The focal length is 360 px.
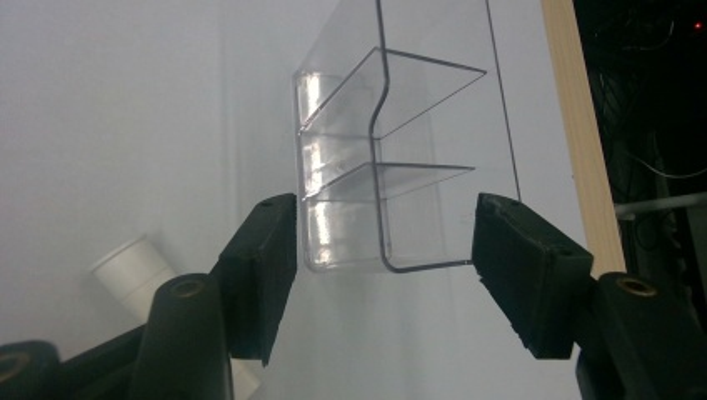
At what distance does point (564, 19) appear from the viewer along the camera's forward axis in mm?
426

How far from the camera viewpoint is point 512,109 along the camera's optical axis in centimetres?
31.9

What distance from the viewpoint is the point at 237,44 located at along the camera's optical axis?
21.7cm

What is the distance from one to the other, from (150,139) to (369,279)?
14.6 centimetres

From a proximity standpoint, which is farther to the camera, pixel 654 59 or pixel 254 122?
pixel 654 59

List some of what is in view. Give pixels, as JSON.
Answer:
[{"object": "clear divided organizer", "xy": [392, 150]}]

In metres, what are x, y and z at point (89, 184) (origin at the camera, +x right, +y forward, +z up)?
(-0.125, 0.170, 0.007)

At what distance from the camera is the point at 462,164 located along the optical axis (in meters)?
0.177

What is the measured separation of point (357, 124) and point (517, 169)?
0.211 m

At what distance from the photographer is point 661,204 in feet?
4.016

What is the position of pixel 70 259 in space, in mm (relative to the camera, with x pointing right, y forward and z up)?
(-127, 162, -27)

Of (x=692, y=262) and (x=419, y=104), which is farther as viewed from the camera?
(x=692, y=262)

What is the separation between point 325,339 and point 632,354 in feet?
0.573

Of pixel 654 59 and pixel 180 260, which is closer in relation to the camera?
pixel 180 260

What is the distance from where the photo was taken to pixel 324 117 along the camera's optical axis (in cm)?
18.1

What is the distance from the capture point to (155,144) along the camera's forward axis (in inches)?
7.34

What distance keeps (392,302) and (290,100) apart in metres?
0.142

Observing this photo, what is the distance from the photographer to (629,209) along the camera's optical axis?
4.338ft
